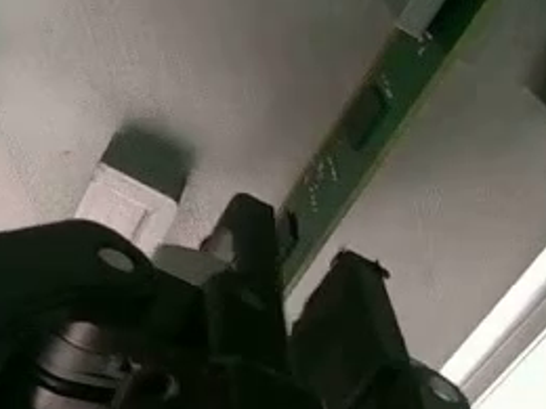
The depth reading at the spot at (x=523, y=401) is 20 cm.
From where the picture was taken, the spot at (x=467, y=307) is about 18 cm away.
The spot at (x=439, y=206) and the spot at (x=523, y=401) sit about 6 cm from each other.
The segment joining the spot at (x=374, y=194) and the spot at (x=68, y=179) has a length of 6 cm.
